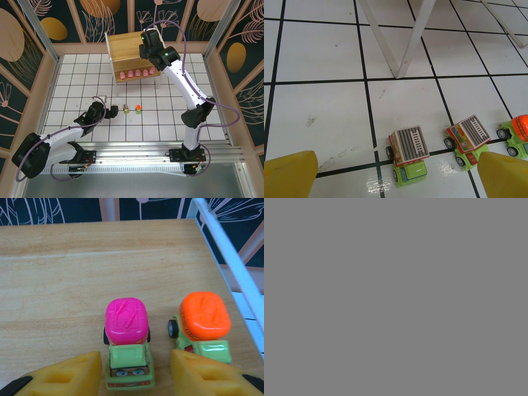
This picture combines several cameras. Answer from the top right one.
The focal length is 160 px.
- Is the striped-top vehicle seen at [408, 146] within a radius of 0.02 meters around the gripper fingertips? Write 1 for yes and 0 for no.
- 0
